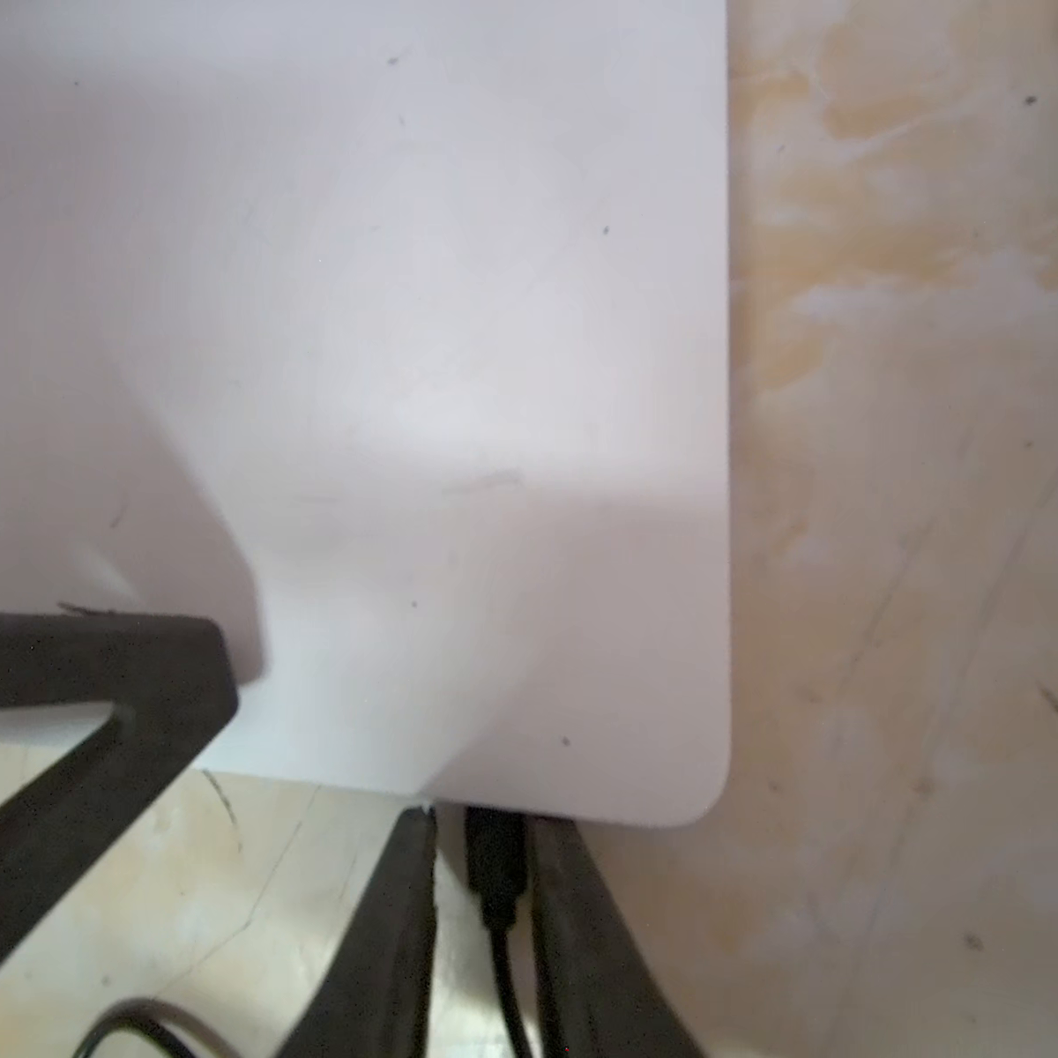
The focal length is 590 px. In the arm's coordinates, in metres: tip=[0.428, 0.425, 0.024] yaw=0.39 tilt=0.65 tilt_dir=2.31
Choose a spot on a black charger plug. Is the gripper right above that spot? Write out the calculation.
Black charger plug: pixel (494, 861)
Going straight down, the gripper lands at: (477, 858)
Offset right in the image ≈ 0.003 m
Offset up in the image ≈ 0.000 m
Image right, in the arm's axes = (cos(yaw), sin(yaw)) = (cos(0.39), sin(0.39)) = (0.925, 0.380)
Image up, in the arm's axes = (-sin(yaw), cos(yaw)) = (-0.380, 0.925)
Move = offset right · image right + offset up · image up = 0.003 · (0.925, 0.380) + 0.000 · (-0.380, 0.925) = (0.003, 0.001) m
Target = tip + move = (0.428, 0.425) + (0.003, 0.001) = (0.431, 0.426) m
Length of the move = √(0.003² + 0.001²) = 0.003 m
Lined up (within 0.02 m)? 0.003 < 0.02, so yes
